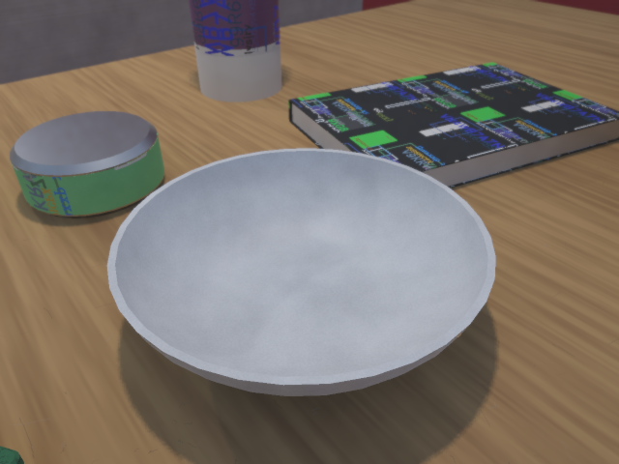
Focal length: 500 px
Find the distance between the book at [456, 122] and the camera. Depth: 35.8 cm.
Which one is farther, camera-wise: the surface at [284, 276] or the surface at [243, 45]? My answer is the surface at [243, 45].
Estimate the real-world distance between the bowl at [301, 270] and the book at [456, 122]. It comes to 18.2 cm.
What distance is the surface at [390, 165] from the camera at? Maybe 26.6 cm.
What depth does the camera see the bowl at [301, 270] at? Maybe 24.9 cm.
I'm trying to tell which is farther from the camera, the surface at [531, 304] or the surface at [309, 220]. The surface at [309, 220] is farther.
Judging from the image, how far is the surface at [531, 304] from the can at [88, 163]? It comes to 24.0 cm.
